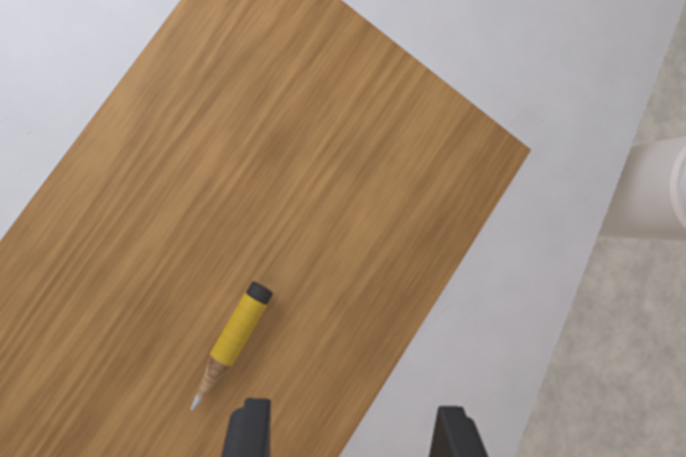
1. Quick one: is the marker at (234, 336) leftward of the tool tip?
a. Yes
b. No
a
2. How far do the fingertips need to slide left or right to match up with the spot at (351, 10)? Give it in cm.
Right by 1.8 cm.
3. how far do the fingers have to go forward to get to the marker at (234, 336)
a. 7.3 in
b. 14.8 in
a
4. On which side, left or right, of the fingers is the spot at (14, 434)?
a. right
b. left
b
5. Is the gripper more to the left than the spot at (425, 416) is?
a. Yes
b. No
a
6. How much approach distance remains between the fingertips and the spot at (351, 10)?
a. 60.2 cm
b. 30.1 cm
b
